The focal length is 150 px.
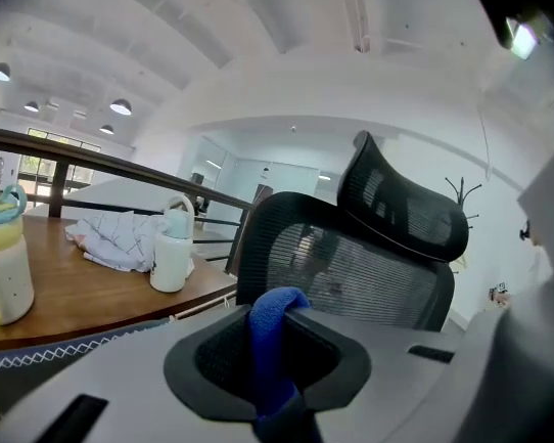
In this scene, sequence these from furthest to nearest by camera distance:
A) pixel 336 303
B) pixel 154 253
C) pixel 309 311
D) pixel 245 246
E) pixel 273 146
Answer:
pixel 273 146 > pixel 154 253 > pixel 336 303 > pixel 245 246 > pixel 309 311

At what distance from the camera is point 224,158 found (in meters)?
3.985

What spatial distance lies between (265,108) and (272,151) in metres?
2.124

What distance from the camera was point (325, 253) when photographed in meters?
0.204

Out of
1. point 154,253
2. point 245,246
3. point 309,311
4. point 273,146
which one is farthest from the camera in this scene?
point 273,146

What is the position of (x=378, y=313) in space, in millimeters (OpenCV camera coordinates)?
(173, 149, 210)

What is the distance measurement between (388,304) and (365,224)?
15.3cm

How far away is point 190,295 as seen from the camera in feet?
1.012

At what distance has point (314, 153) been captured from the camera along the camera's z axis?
3.464 m

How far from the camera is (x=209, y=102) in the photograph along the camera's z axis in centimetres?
232.2

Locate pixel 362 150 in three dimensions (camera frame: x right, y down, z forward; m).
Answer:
(0.101, -0.083, 0.165)

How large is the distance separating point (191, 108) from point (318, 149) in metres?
2.905

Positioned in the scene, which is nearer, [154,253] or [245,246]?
[245,246]

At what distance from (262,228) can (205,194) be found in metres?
0.989

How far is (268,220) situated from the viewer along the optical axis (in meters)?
0.178

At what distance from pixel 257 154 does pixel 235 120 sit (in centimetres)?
208.6

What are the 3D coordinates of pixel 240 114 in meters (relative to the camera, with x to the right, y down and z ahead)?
(-0.488, -1.546, 1.946)

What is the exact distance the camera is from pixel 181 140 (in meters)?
2.773

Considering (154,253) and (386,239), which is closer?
(386,239)

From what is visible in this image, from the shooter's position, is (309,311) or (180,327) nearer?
(180,327)

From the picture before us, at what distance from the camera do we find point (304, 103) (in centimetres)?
157.8

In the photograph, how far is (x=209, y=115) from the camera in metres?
2.254

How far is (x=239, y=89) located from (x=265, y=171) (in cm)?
168.7
